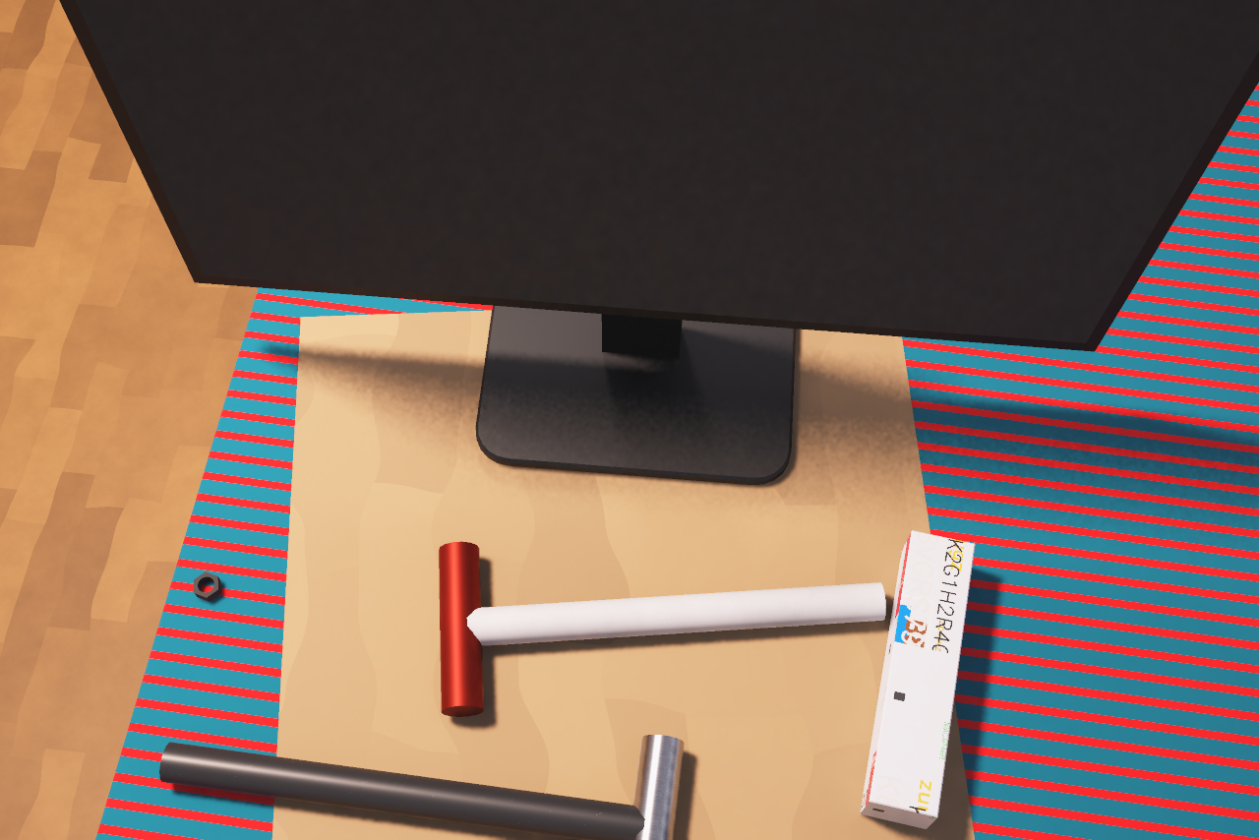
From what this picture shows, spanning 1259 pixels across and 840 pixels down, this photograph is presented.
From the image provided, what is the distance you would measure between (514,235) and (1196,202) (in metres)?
0.552

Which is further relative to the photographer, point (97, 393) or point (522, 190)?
point (97, 393)

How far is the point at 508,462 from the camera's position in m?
1.034

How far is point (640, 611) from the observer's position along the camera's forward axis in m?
0.970

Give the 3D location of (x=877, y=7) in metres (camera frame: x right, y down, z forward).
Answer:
(0.118, -0.197, 0.716)

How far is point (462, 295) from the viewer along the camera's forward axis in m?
0.994

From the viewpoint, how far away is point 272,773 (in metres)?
0.921

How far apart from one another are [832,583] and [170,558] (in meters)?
1.247

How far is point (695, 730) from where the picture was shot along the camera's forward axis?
962mm

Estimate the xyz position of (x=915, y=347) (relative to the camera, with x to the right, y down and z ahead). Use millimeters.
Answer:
(207, -52, 1086)

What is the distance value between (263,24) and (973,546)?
0.543 metres

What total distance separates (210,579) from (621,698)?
0.933ft

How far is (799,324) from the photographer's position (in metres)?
0.993

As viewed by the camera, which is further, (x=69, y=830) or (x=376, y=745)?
(x=69, y=830)

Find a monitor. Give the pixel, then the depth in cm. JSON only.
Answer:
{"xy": [678, 182], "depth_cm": 85.9}

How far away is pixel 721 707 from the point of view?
0.968 meters

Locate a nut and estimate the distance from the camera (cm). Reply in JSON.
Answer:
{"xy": [204, 579], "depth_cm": 99.7}

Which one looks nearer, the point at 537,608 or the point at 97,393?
the point at 537,608

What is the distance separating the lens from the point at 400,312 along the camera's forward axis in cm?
109.4
